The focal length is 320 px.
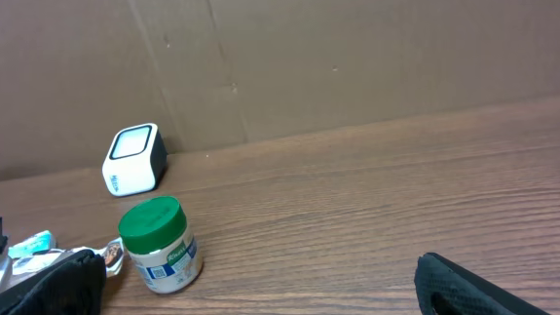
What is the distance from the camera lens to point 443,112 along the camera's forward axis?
0.576m

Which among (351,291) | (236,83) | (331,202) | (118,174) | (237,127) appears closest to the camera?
(351,291)

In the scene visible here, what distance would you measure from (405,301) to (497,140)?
31.2 cm

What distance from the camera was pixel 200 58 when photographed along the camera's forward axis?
583 millimetres

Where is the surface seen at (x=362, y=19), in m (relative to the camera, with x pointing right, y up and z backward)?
(0.137, 0.229, -0.524)

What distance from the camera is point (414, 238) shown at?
0.334 metres

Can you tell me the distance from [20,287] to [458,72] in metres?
0.628

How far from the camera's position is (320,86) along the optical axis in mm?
585

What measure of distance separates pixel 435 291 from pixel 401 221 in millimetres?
291

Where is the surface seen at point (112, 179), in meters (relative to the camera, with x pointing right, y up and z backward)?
(-0.291, -0.039, -0.534)

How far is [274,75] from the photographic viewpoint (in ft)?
1.916

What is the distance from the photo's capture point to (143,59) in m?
0.596

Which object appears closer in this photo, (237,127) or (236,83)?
(236,83)

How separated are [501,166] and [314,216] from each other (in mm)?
245

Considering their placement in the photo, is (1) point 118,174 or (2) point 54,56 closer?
(1) point 118,174

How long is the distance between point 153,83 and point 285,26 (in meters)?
0.285

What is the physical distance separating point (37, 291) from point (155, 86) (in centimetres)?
61.3

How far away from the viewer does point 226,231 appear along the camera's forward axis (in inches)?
16.04

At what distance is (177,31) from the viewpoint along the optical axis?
22.16 inches

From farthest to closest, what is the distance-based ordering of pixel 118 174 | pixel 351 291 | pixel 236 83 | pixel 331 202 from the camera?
1. pixel 236 83
2. pixel 118 174
3. pixel 331 202
4. pixel 351 291

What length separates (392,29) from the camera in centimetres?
52.7

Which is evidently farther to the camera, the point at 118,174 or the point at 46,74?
the point at 46,74

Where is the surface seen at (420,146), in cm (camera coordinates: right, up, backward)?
(21.4, 1.7, -49.3)
